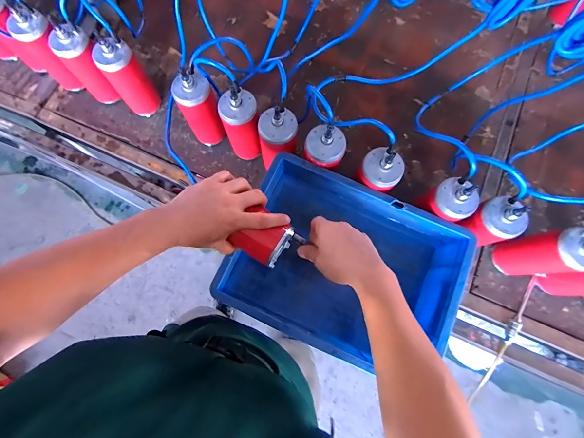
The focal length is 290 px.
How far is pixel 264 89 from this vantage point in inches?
29.70

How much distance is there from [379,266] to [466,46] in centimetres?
77.7

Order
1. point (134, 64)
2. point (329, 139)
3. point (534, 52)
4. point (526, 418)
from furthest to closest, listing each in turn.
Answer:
point (526, 418) > point (534, 52) > point (134, 64) > point (329, 139)

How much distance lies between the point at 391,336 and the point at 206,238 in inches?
10.66

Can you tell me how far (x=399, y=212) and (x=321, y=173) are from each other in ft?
0.534

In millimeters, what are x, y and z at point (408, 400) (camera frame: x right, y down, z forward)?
(121, 187, 306)

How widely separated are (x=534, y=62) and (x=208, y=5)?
0.888m

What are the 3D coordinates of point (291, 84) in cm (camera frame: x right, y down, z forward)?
(-0.3, -35.2, 75.5)

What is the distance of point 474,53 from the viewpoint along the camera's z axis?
0.797 meters

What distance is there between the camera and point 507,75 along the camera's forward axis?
776 millimetres

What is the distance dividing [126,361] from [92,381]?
0.040 m

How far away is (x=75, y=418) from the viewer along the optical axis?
0.712 ft

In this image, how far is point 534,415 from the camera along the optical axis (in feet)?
4.263

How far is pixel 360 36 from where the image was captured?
2.441ft

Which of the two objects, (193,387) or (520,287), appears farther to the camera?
(520,287)

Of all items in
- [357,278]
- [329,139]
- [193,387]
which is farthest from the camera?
[329,139]

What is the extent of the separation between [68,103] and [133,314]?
101.0 cm

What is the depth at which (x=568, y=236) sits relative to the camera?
1.678 feet

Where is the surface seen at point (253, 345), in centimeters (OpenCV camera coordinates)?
(-6.4, 20.6, 47.7)

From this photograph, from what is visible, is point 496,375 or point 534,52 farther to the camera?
point 496,375

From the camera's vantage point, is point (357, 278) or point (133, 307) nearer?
point (357, 278)

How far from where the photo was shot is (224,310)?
1283 mm

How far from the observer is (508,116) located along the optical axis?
2.434ft
